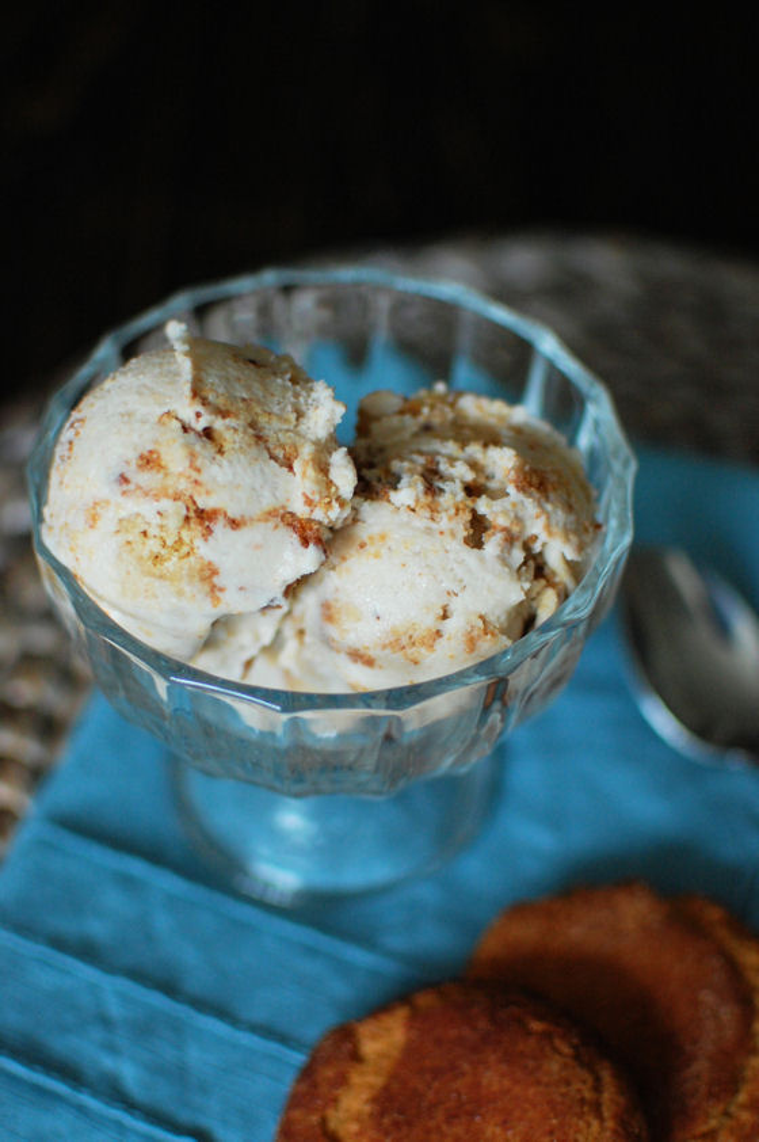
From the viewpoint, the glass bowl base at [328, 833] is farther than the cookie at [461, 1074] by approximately 0.058 meters.
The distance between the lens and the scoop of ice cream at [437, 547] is 0.262 meters.
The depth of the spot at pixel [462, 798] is 0.332 meters.
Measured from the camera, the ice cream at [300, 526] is 0.254 meters away.
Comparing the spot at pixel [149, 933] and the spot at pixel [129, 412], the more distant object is the spot at pixel [149, 933].
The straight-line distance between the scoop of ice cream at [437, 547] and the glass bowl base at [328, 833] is 0.087 meters.
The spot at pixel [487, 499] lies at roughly 0.267 meters from the camera.
